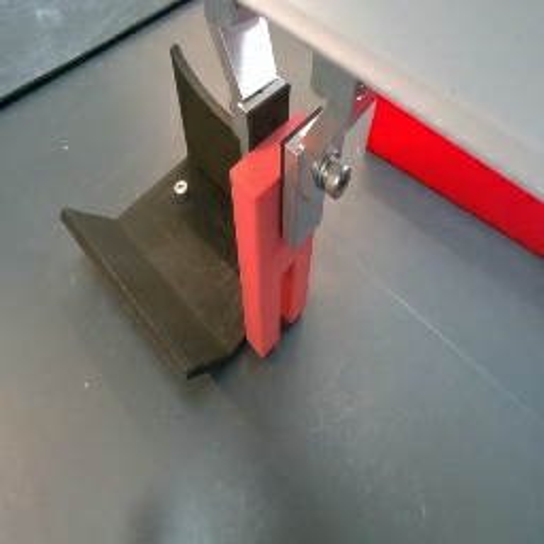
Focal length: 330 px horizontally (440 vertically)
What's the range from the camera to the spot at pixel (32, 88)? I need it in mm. roughly 317 mm
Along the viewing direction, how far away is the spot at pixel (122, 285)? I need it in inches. roughly 7.2 in
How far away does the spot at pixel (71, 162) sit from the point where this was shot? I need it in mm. roughly 276 mm
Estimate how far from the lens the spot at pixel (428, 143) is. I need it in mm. roughly 249 mm
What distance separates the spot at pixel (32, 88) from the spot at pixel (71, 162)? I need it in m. roughly 0.098 m
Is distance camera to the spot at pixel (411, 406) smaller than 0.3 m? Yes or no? yes
